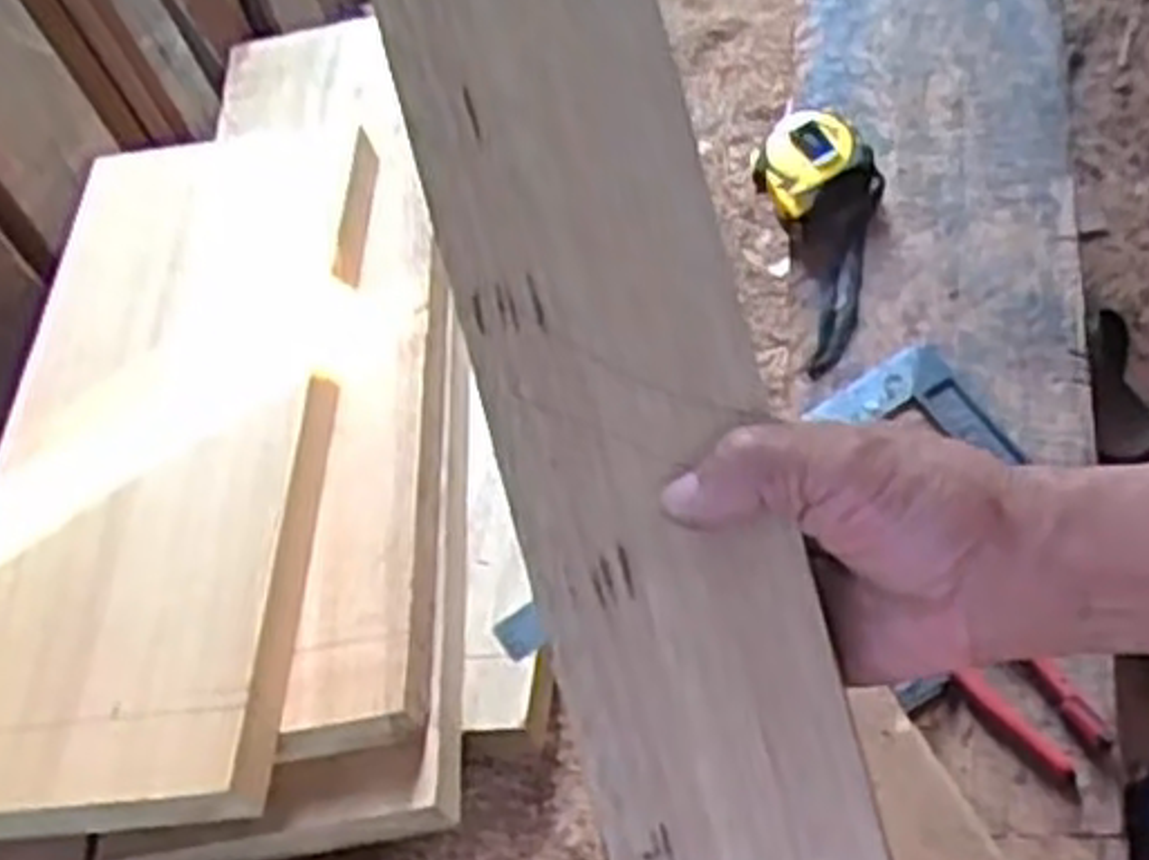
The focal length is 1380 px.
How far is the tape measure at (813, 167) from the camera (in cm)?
87.7
